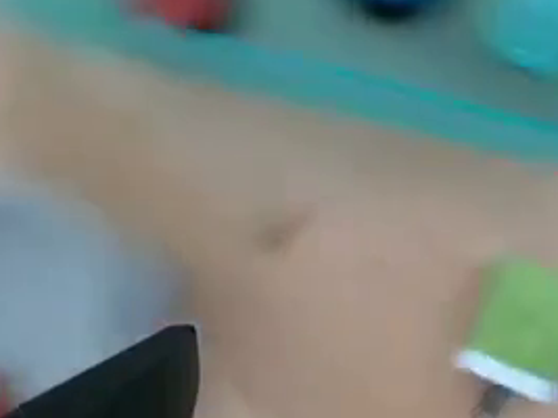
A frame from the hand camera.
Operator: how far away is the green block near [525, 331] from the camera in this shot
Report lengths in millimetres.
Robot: 204 millimetres
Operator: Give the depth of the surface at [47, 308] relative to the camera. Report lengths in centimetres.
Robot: 27.2 centimetres
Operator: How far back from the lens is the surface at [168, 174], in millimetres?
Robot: 271 millimetres
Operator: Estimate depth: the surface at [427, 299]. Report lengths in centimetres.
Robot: 24.3 centimetres
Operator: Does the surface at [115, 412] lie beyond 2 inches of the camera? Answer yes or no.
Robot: yes
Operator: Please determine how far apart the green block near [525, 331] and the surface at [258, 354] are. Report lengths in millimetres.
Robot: 99 millimetres
